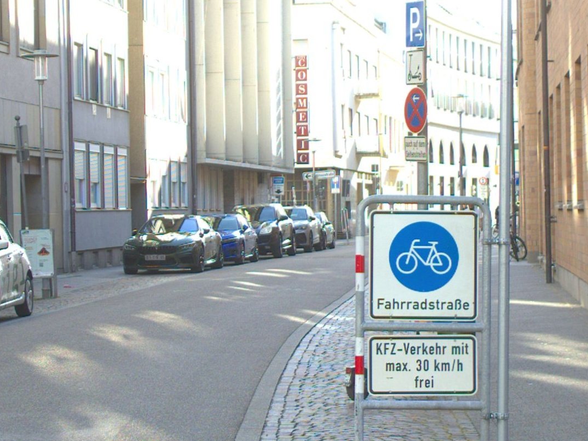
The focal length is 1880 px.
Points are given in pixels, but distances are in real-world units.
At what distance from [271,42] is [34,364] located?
54617 mm

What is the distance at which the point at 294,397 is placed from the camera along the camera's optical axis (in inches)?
603

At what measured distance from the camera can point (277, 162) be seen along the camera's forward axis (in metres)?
72.8

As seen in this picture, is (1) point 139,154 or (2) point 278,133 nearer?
(1) point 139,154

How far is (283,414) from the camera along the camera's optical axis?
1412 cm

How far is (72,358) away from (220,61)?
43284 millimetres

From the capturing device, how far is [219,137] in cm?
6161

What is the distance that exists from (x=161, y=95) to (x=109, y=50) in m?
6.40

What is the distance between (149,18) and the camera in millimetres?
54333

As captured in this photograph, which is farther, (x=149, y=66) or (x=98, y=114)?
(x=149, y=66)

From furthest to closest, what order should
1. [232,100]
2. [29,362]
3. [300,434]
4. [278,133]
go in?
[278,133]
[232,100]
[29,362]
[300,434]

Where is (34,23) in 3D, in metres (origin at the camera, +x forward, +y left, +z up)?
(40.85, 5.65, 4.27)

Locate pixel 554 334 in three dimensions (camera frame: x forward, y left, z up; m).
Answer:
(21.87, -2.99, -1.31)

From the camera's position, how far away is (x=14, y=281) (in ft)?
82.2

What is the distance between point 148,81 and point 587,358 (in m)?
36.9

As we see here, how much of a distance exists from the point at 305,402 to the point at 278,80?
61.3 meters

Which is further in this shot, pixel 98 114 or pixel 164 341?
pixel 98 114

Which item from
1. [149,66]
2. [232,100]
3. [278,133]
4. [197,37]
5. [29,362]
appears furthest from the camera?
[278,133]

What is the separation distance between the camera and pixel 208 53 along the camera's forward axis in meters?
61.4

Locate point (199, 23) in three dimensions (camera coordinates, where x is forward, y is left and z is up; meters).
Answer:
(60.18, 3.02, 6.26)

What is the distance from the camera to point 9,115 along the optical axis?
127ft

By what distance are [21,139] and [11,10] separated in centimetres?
282

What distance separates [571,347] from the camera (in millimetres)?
20165
